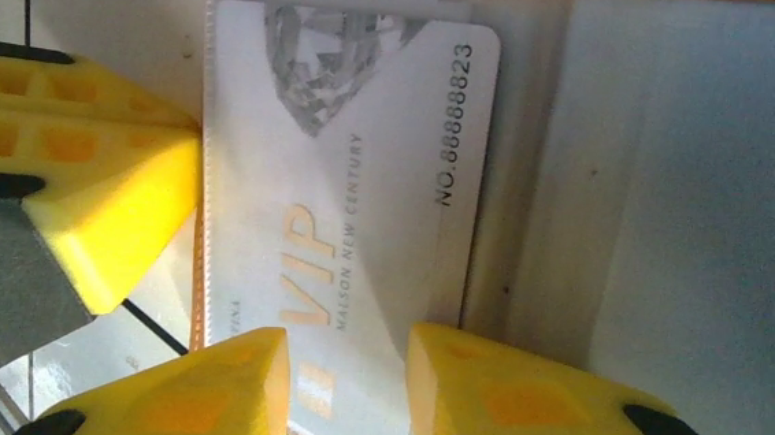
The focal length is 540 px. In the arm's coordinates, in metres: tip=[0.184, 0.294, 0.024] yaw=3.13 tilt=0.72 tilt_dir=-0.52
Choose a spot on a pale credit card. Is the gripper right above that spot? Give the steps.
Pale credit card: at (347, 115)
Going straight down, the gripper lands at: (368, 341)
Offset right in the picture ≈ -0.002 m
Offset up in the picture ≈ 0.041 m
Picture right, in the arm's axes = (cos(yaw), sin(yaw)) = (cos(3.13), sin(3.13)) = (-1.000, 0.012)
Picture up, in the arm's axes = (-sin(yaw), cos(yaw)) = (-0.012, -1.000)
Move = offset right × picture right + offset up × picture up = -0.002 × (-1.000, 0.012) + 0.041 × (-0.012, -1.000) = (0.002, -0.041) m
Goal = tip + move = (0.184, 0.294) + (0.002, -0.041) = (0.186, 0.253) m
Distance to move = √(0.002² + (-0.041)²) = 0.041 m
Lined up (within 0.02 m)? 0.041 ≥ 0.02, so no
